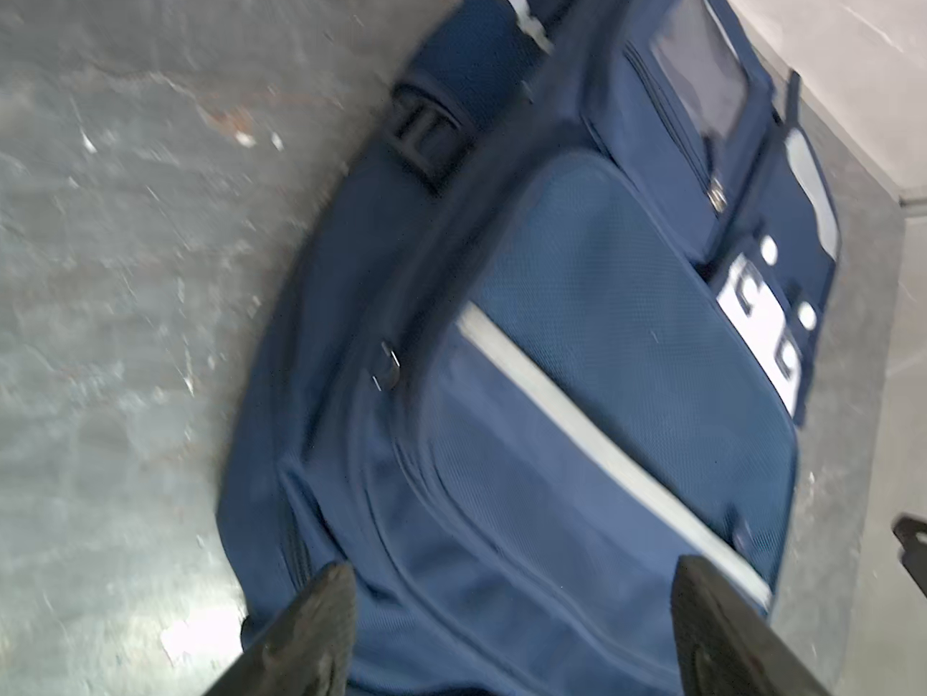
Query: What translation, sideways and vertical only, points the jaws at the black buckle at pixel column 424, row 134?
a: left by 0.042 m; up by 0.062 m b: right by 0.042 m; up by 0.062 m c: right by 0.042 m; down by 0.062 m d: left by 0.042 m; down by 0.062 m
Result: a: left by 0.042 m; up by 0.062 m
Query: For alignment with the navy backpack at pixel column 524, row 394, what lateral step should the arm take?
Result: Right by 0.004 m.
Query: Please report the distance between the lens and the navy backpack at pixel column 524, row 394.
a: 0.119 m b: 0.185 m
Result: b: 0.185 m
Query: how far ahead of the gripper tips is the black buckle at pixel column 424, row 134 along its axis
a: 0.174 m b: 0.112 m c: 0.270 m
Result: a: 0.174 m
